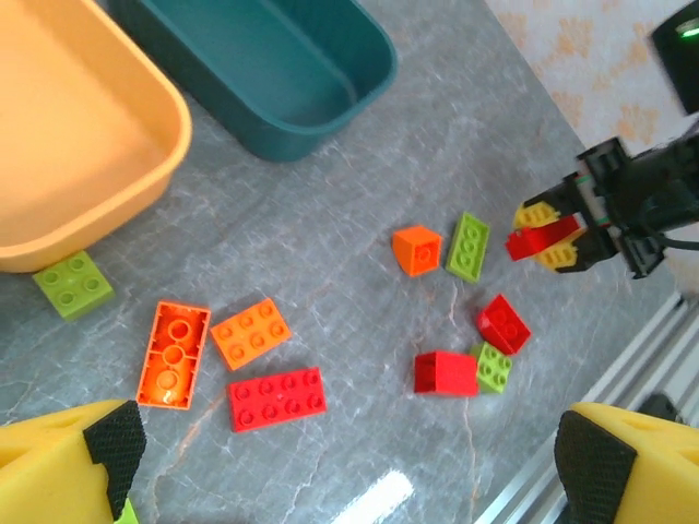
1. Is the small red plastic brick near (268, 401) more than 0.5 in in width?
Yes.
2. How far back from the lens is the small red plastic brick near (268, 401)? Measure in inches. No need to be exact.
Roughly 11 in.
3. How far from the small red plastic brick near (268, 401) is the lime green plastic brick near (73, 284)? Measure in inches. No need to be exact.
Roughly 6 in.
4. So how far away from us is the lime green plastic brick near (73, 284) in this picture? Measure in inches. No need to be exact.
Roughly 10 in.
